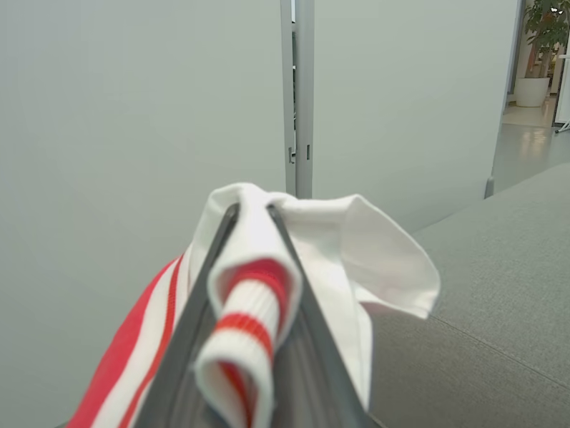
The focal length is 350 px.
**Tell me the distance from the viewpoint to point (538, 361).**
The estimated depth of point (538, 361) from the camera is 43.2 cm.

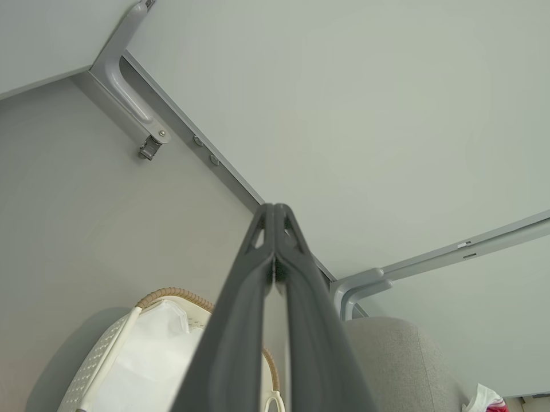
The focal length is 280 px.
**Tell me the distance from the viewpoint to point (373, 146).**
The estimated depth of point (373, 146) from the camera is 66.8 cm.

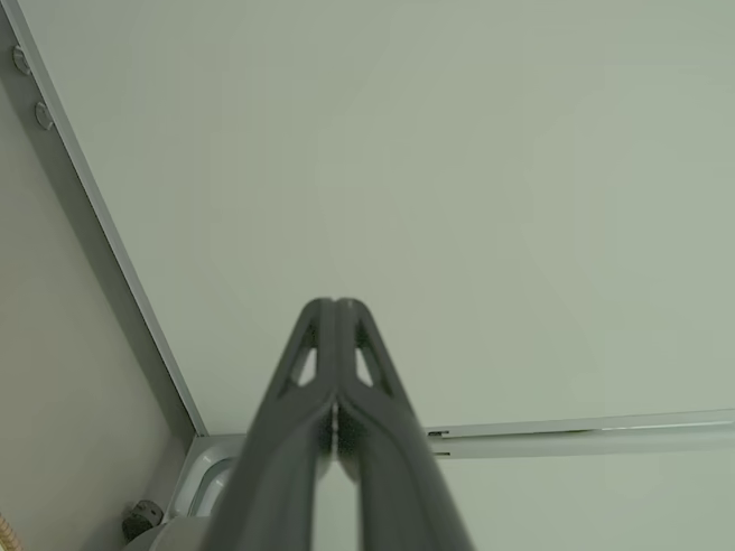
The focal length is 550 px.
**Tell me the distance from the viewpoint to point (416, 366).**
The estimated depth of point (416, 366) from the camera is 83.6 cm.

